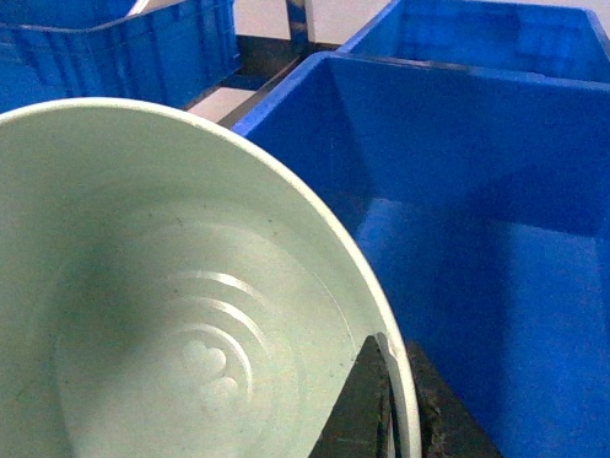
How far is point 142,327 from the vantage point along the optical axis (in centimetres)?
12.7

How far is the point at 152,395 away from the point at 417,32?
88.3 cm

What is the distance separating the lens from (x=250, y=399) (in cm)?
11.9

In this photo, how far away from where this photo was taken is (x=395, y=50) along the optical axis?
2.820 feet

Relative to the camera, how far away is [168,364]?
12.5cm

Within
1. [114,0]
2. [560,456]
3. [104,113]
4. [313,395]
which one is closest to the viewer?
[104,113]

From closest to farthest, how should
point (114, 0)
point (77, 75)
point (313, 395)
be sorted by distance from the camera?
point (313, 395)
point (77, 75)
point (114, 0)

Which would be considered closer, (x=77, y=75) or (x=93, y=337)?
(x=93, y=337)

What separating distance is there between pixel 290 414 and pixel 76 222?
0.067 m

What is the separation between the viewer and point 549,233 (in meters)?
0.536

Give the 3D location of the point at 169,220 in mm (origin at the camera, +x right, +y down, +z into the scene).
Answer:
(-32, -2, 119)

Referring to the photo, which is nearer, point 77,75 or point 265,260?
point 265,260

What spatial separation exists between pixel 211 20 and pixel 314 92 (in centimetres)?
53.2

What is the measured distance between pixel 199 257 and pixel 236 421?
0.041m

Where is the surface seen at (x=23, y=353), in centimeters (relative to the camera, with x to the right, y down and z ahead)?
(-6.8, 3.0, 12.4)

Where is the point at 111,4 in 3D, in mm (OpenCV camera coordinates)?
(-415, -484, 1098)

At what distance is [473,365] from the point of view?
0.410 meters

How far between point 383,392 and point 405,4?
2.959 ft

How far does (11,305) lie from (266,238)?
0.207 feet

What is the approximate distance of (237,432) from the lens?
0.118 meters

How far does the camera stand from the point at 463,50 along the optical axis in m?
0.872

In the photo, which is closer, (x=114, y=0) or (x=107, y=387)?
(x=107, y=387)

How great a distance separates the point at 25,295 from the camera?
122 millimetres
